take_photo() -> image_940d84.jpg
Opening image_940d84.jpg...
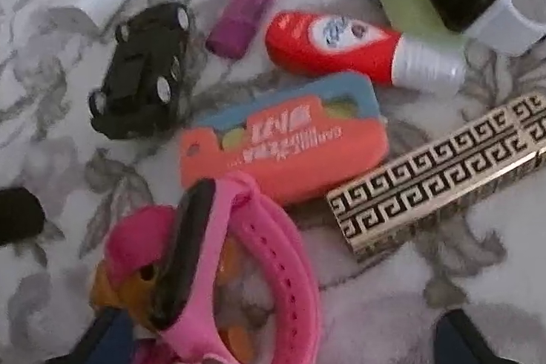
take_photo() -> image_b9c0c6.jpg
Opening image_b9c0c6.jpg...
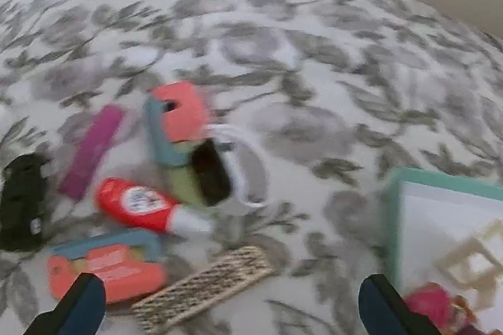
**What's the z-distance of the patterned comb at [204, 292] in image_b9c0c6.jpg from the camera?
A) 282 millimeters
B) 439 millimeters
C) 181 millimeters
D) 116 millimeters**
C

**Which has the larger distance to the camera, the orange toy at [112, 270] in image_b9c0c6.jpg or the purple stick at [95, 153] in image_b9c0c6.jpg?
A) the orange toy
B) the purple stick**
B

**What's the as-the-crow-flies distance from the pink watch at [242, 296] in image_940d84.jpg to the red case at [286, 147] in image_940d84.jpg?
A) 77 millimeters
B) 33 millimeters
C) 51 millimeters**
C

